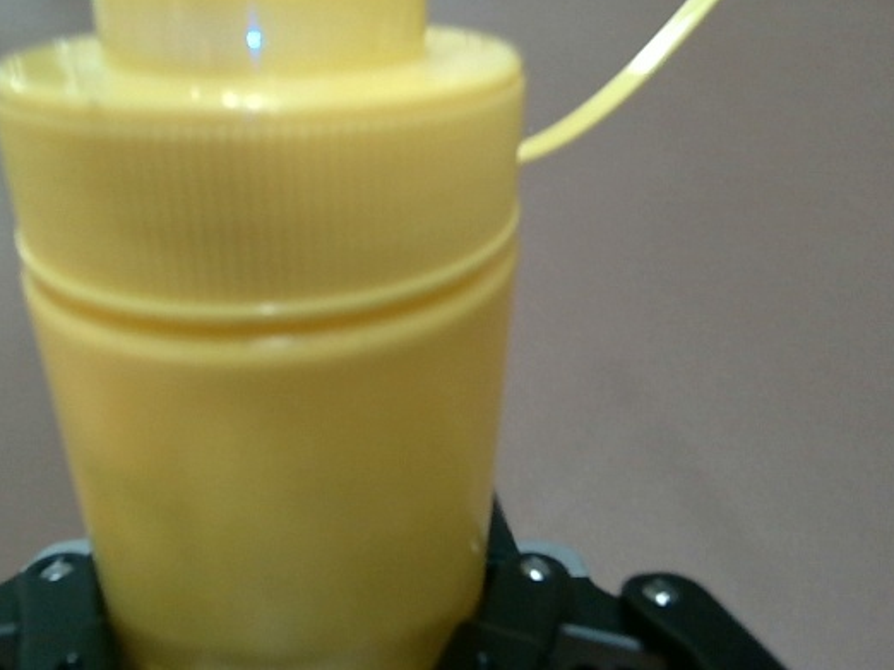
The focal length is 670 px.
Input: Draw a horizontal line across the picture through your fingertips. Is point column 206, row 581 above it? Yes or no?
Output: no
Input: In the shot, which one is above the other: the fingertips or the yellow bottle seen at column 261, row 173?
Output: the yellow bottle seen at column 261, row 173
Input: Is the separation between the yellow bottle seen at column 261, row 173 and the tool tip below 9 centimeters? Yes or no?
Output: no
